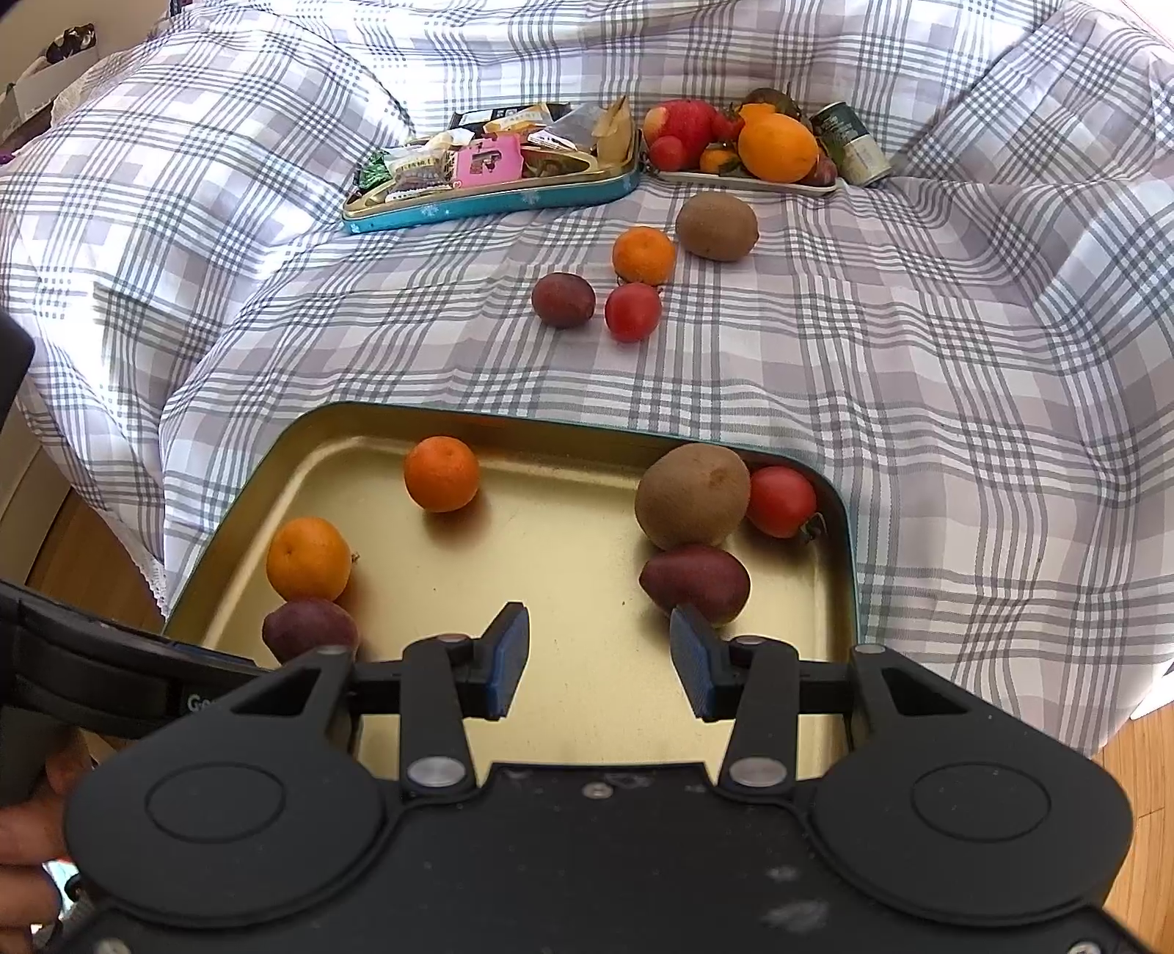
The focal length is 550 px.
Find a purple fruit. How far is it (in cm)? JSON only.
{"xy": [563, 299], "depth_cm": 31.9}
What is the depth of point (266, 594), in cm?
25.2
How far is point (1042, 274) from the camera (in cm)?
28.1
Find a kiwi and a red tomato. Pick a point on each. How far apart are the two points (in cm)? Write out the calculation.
Kiwi: pixel (717, 227), depth ≈ 34.8 cm
Red tomato: pixel (781, 500), depth ≈ 24.8 cm
Offset in the image plane ≈ 18.5 cm
Depth offset = 34.8 - 24.8 = 10.0 cm
Straight-line distance = √(offset in the image plane² + depth offset²) = √(18.5² + 10.0²) = 21.0 cm
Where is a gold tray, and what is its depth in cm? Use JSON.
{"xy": [563, 558], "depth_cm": 26.3}
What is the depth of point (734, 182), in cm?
44.5
